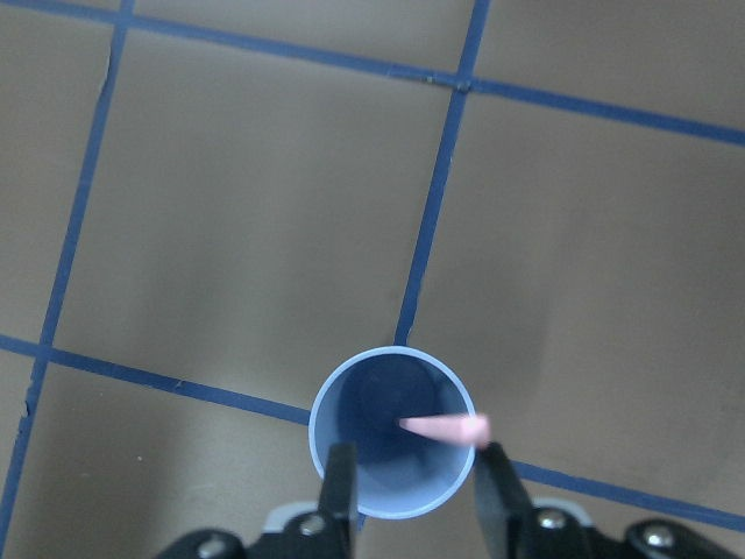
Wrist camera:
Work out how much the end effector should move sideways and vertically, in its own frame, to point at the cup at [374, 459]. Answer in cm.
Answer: 1.3 to the left, then 6.4 down
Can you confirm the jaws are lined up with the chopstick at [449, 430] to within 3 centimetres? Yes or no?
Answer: No.
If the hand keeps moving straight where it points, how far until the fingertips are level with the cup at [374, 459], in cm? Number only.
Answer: 14.9
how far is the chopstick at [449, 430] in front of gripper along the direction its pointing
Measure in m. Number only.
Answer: 0.131
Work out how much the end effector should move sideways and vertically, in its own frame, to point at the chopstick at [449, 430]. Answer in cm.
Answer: 2.9 to the right, then 3.9 down
